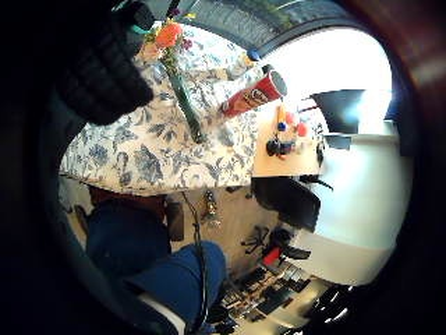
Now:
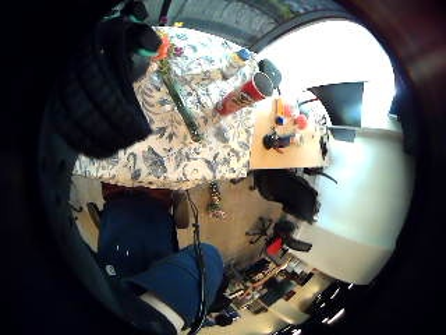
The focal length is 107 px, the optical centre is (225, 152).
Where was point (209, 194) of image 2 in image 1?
[205, 204]
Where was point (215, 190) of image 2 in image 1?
[211, 199]
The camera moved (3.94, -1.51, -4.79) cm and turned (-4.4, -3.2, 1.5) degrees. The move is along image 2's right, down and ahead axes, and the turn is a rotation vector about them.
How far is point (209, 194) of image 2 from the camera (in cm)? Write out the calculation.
In image 1: (205, 204)
Lens distortion: small
Without the rotation = (205, 204) rotated by (4.4, 3.2, -1.5) degrees = (213, 194)
Parallax in x = 213 - 209 = 4 px, too small to triangulate
Depth ~ 152.8 cm
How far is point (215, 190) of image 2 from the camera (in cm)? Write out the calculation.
In image 1: (211, 199)
Lens distortion: small
Without the rotation = (211, 199) rotated by (4.4, 3.2, -1.5) degrees = (218, 190)
Parallax in x = 218 - 215 = 3 px, too small to triangulate
Depth ~ 147.4 cm
